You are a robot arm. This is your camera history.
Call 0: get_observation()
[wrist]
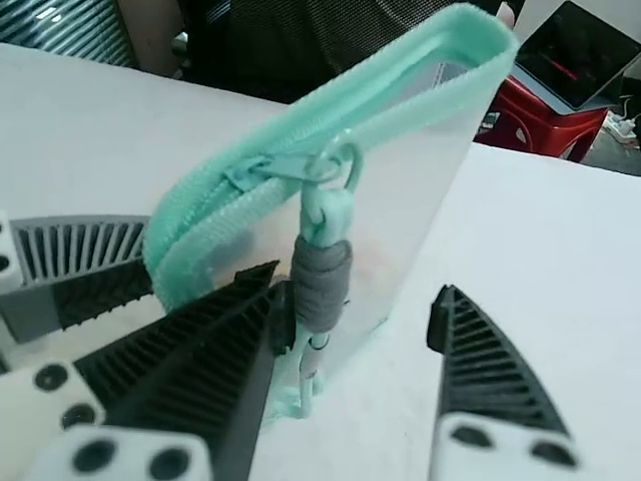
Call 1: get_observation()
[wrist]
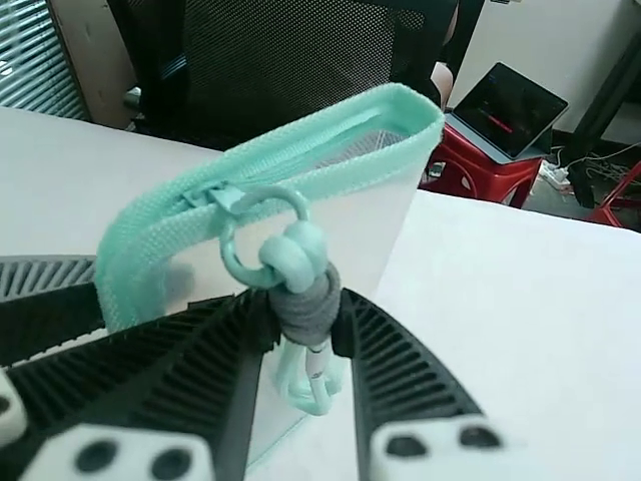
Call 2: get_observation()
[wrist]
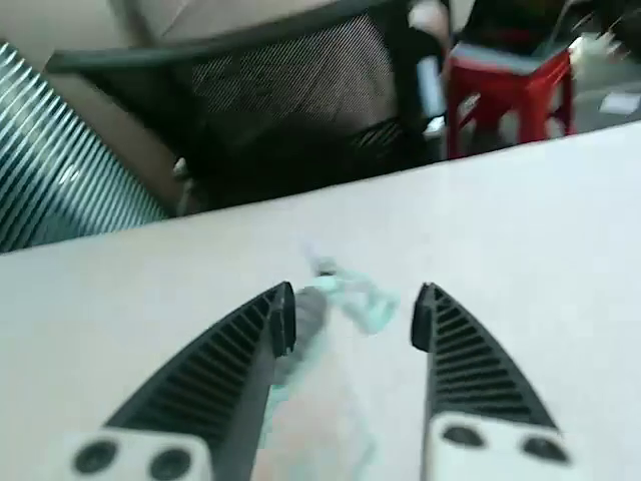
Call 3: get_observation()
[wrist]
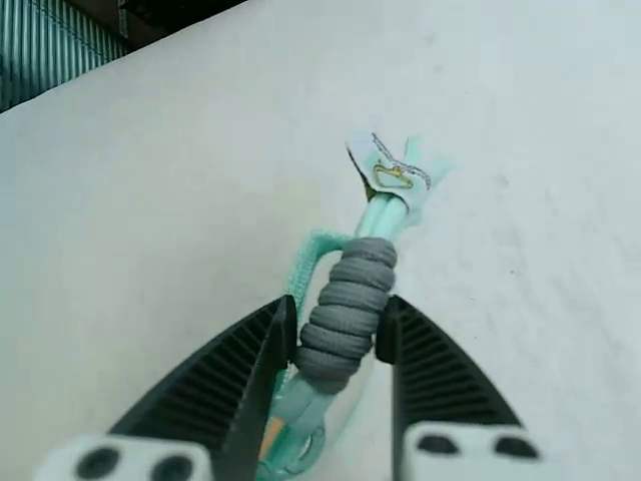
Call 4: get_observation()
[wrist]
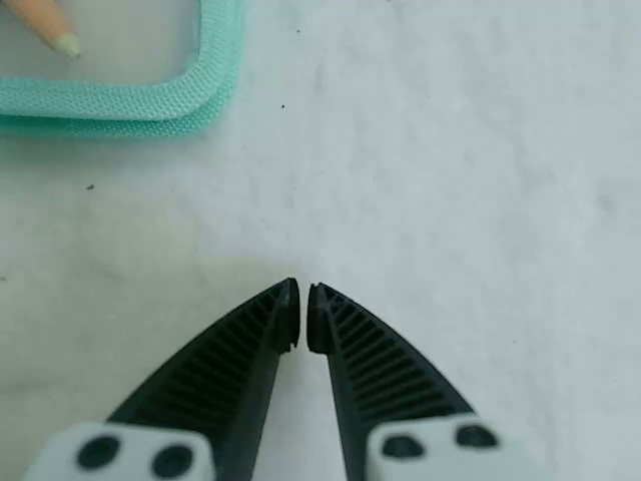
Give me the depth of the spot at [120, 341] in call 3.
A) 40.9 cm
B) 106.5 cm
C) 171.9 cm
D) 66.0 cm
A) 40.9 cm
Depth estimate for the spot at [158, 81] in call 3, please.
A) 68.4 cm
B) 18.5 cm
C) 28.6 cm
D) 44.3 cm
D) 44.3 cm
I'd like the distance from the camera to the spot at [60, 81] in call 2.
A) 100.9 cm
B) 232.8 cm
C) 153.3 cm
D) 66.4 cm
A) 100.9 cm
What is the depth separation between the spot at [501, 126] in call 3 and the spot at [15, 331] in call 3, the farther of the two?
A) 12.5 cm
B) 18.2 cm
A) 12.5 cm
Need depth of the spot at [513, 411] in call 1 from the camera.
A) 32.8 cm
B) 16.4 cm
A) 32.8 cm
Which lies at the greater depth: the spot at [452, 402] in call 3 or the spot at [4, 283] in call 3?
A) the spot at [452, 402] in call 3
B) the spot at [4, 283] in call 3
B) the spot at [4, 283] in call 3
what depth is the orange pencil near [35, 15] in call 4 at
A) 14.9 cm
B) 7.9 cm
A) 14.9 cm
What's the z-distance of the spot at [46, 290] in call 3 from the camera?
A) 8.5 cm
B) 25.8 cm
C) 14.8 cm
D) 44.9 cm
D) 44.9 cm
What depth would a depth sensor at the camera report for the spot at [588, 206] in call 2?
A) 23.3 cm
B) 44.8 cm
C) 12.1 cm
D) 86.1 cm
B) 44.8 cm
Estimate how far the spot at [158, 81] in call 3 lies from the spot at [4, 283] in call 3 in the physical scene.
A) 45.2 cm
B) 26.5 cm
B) 26.5 cm
